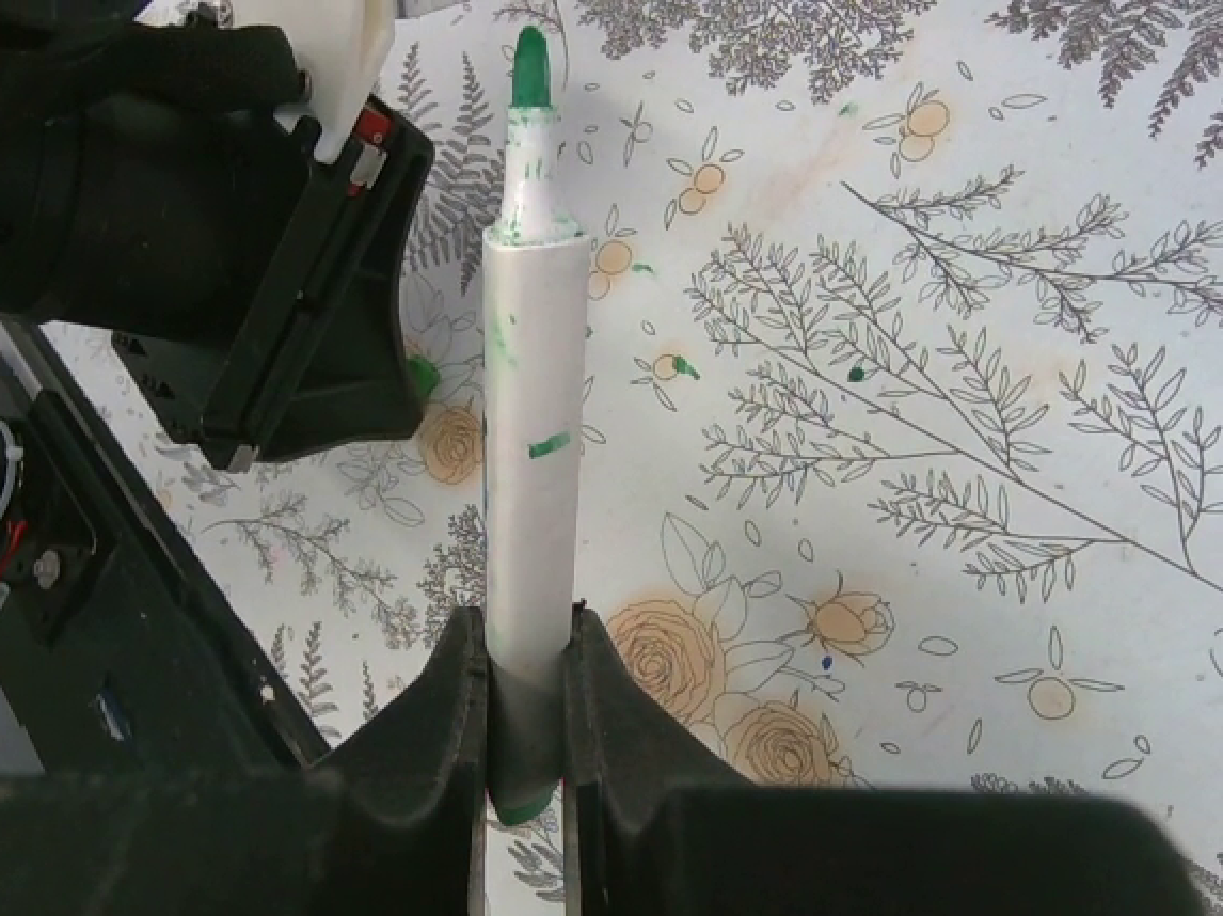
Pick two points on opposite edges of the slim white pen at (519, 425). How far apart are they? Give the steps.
Real size: about 1.2 cm
Endpoints: (485, 425), (581, 425)
Size in pixels = 581 - 485 = 96 px
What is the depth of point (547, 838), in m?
0.25
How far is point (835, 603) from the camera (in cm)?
21.5
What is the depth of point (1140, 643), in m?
0.18
